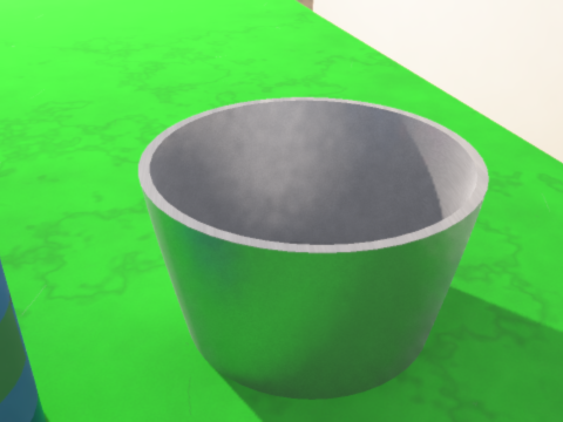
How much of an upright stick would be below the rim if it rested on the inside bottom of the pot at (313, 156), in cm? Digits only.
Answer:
7.1
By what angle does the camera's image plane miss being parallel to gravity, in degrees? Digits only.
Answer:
31
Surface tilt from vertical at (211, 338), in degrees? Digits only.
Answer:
10
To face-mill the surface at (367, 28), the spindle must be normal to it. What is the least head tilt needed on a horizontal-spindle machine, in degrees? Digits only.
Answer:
0
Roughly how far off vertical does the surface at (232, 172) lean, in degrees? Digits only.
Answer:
9
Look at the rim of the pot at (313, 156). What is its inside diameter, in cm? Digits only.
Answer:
12.3
